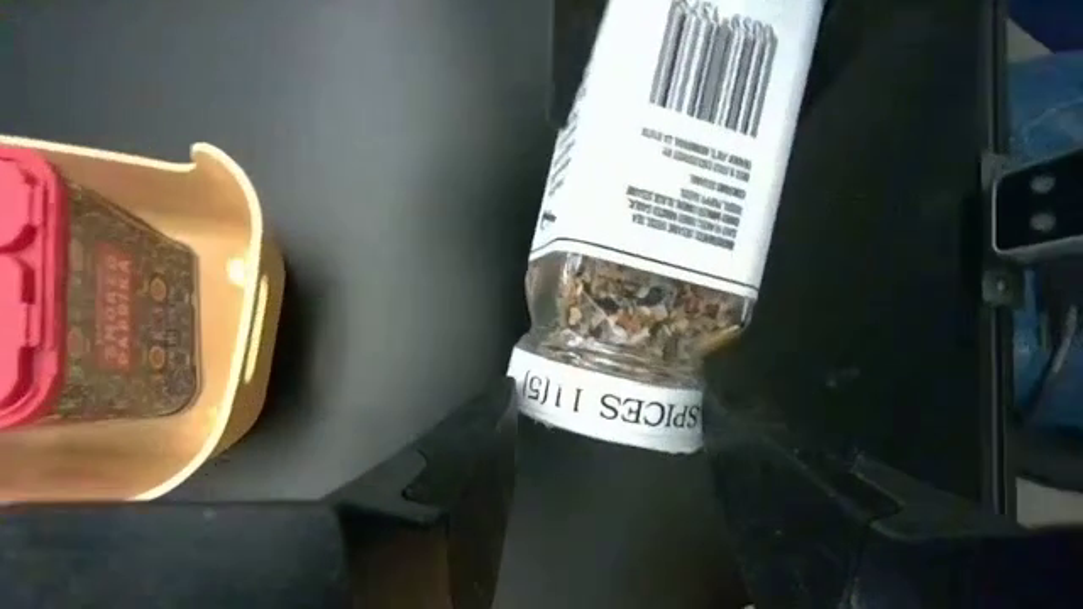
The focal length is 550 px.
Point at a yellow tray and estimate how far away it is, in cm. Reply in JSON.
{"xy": [110, 459], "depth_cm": 18.8}
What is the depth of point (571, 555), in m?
0.216
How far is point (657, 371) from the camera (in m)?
0.104
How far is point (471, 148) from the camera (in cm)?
23.5
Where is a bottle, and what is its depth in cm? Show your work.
Position in the image: (670, 154)
Endpoints: (547, 183), (770, 233)
Apparent size = sqrt((770 - 547)^2 + (233 - 183)^2) = 229 px
Actual size: about 4.5 cm
Distance = focal length * actual size / apparent size = 550 * 4.5 / 229 = 10.8 cm
